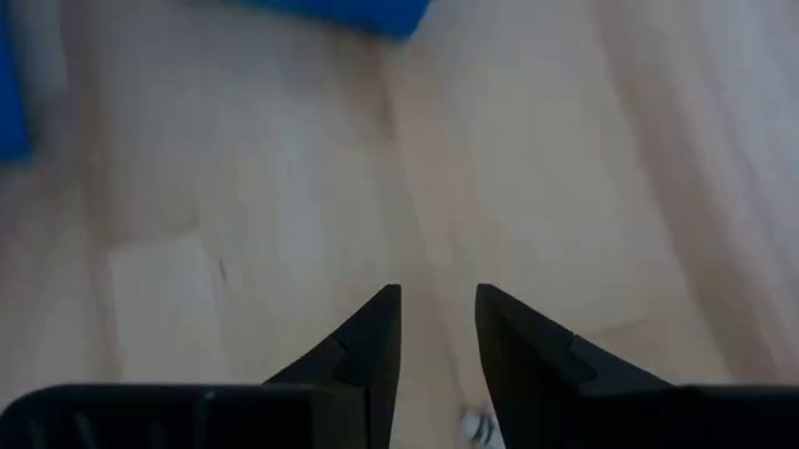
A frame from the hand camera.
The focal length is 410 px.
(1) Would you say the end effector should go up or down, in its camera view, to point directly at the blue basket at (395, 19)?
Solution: up
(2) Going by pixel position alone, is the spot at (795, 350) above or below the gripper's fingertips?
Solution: below
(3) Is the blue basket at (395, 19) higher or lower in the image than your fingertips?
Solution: higher
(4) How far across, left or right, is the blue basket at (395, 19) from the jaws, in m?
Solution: 0.014 to the left
